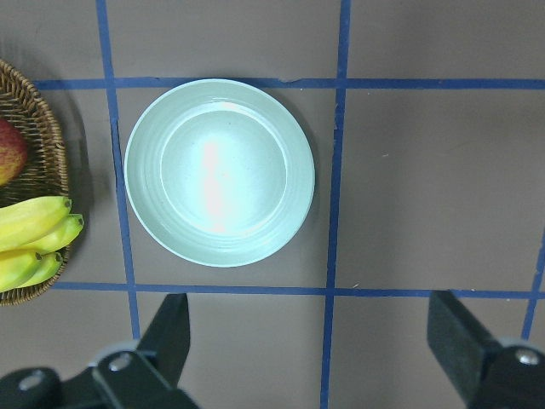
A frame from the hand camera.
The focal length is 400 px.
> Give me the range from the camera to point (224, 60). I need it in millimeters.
401 mm
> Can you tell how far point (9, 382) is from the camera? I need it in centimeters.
9.2 cm
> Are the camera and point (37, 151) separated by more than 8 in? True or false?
True
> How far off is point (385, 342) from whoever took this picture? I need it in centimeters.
48.9 cm
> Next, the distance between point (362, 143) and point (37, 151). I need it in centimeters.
34.5 cm
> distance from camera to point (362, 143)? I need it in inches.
16.5 in
